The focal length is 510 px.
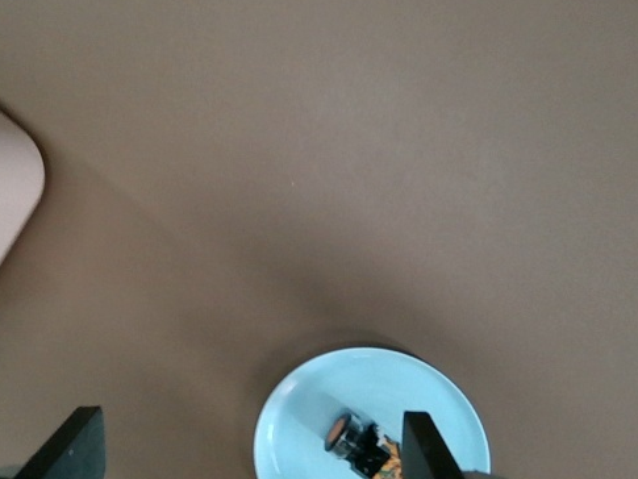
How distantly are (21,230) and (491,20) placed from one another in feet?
1.402

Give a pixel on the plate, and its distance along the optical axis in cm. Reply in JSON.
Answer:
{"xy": [301, 474], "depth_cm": 42.6}

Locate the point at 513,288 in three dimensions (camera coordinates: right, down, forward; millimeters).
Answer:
(149, 38, 399)

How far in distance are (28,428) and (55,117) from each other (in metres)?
0.286

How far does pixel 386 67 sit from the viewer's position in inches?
15.51

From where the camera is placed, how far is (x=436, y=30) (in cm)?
38.8

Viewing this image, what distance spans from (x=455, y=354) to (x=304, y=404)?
0.129 m

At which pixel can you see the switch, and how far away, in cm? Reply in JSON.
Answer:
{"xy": [363, 442], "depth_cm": 39.8}

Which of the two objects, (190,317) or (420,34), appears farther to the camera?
(190,317)

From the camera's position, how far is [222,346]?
429mm

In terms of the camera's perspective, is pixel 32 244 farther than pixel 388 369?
Yes

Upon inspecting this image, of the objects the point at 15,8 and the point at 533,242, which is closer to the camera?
the point at 533,242

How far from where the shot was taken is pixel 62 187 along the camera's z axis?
0.431 metres

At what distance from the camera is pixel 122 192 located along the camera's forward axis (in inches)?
16.76

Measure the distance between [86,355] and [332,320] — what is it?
0.224 meters

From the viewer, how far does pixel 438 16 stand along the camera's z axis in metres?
0.387

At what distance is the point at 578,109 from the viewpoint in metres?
0.382

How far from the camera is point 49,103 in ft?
1.396

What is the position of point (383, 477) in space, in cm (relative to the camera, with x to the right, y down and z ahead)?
(4.9, 18.3, 39.3)
